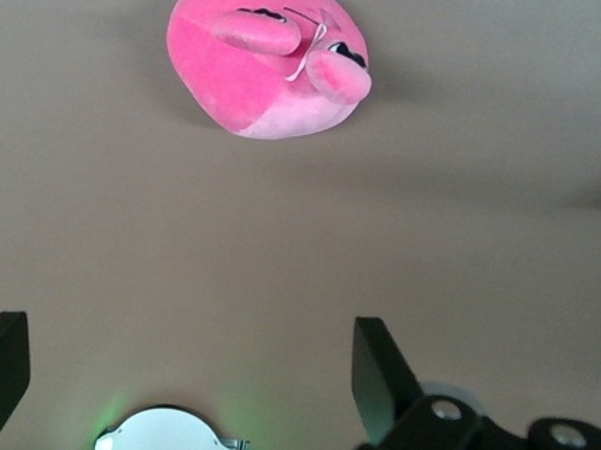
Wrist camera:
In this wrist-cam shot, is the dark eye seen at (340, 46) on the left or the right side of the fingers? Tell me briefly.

My answer: right.

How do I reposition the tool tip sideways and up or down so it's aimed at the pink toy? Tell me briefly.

Approximately 39 millimetres to the right and 107 millimetres up.

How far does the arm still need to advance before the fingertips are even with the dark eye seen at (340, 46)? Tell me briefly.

Still 255 millimetres.

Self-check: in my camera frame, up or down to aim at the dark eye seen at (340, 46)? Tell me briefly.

Up, in the image.

